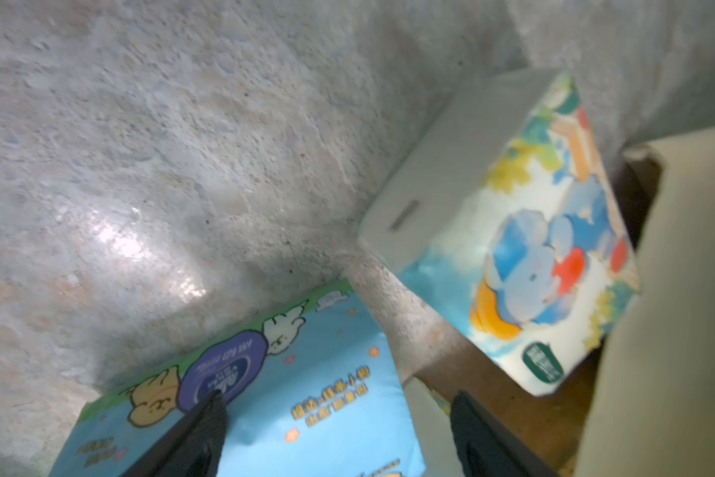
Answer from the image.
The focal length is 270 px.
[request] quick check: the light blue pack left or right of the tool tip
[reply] left
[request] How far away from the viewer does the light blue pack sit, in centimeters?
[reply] 11.0
